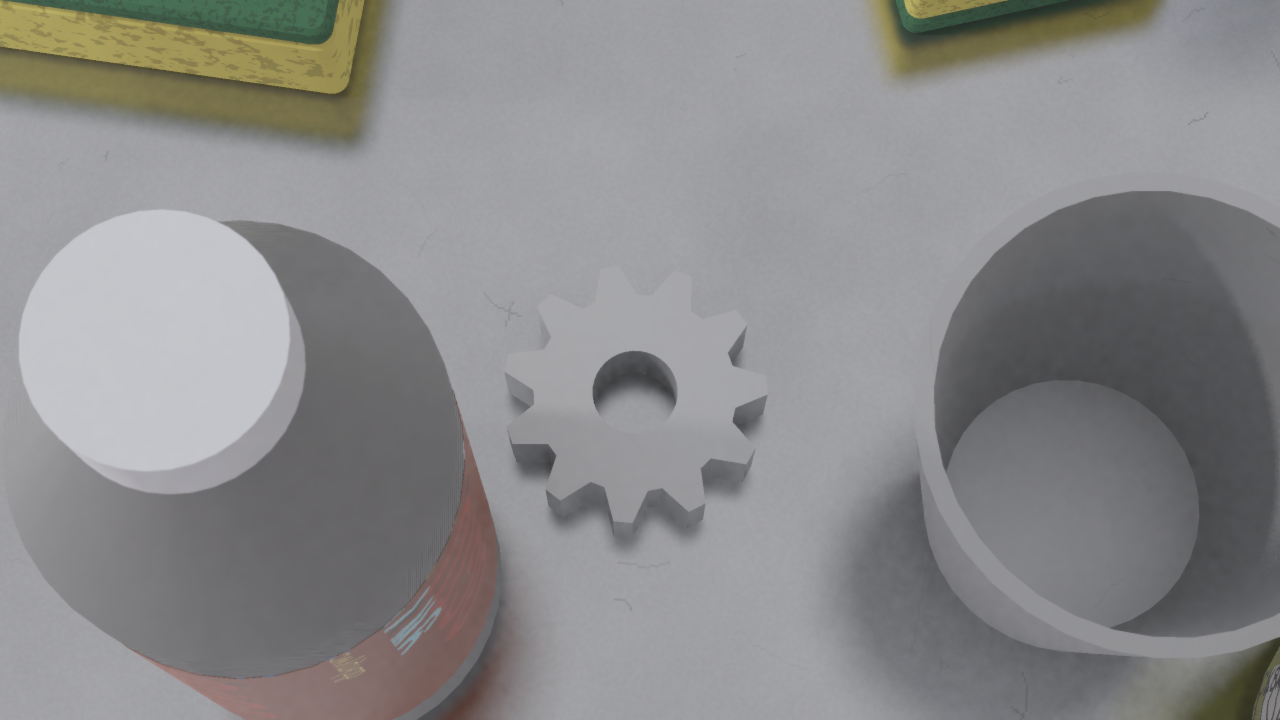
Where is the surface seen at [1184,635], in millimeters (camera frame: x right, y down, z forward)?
(81, 41, 348)

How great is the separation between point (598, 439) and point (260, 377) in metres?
0.155

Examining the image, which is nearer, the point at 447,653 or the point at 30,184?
the point at 447,653

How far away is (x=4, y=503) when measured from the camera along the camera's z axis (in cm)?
42.3

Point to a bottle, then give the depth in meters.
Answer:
[251,468], 0.276 meters

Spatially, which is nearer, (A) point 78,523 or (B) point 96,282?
(B) point 96,282

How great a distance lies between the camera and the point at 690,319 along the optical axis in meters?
0.415

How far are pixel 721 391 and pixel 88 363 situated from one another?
0.558 feet

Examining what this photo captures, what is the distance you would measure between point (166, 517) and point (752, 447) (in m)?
0.151

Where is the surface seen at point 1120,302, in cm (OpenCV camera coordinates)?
(8.0, -1.0, 39.3)

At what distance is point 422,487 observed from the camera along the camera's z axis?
11.89 inches

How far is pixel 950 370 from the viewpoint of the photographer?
37.3cm

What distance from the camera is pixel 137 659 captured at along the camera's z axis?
0.416m

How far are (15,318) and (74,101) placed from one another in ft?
0.141

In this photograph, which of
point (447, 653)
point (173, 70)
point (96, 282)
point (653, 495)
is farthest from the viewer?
point (173, 70)

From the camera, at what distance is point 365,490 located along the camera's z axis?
0.292 meters

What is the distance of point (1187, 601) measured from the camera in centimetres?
39.7

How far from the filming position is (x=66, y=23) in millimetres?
425
